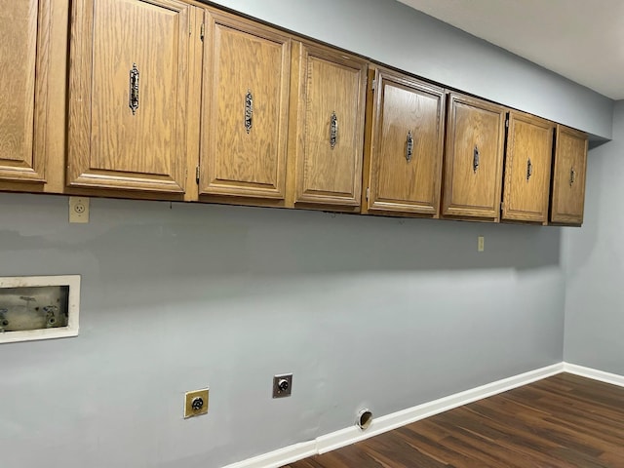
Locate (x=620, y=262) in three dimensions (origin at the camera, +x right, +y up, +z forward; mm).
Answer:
(2563, -239, 3857)

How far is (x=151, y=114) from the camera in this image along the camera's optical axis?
1.61m

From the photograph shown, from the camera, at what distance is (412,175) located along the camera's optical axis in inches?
95.7

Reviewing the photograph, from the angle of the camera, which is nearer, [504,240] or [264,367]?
[264,367]

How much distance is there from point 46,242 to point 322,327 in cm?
136

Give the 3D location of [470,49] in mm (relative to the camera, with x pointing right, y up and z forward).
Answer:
(935, 1090, 2740)

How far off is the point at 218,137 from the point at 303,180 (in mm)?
421

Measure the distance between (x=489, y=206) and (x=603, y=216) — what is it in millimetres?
1791

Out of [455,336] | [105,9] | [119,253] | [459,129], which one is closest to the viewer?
[105,9]

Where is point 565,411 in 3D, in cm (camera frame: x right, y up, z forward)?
(174, -122, 319)

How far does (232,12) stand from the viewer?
5.86 ft

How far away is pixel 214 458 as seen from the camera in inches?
82.4

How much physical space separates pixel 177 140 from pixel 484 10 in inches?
70.1

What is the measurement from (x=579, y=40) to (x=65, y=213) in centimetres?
291

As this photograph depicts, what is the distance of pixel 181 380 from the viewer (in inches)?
78.4

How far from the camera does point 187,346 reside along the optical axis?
2.00 metres

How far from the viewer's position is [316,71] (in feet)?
6.64

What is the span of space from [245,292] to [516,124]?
6.79 ft

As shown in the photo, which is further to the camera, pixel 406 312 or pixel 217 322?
pixel 406 312

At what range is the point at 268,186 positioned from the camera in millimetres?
1905

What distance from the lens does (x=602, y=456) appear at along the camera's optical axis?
2.56m

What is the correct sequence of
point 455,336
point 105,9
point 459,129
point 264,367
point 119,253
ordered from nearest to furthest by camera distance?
point 105,9 → point 119,253 → point 264,367 → point 459,129 → point 455,336

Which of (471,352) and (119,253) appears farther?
(471,352)
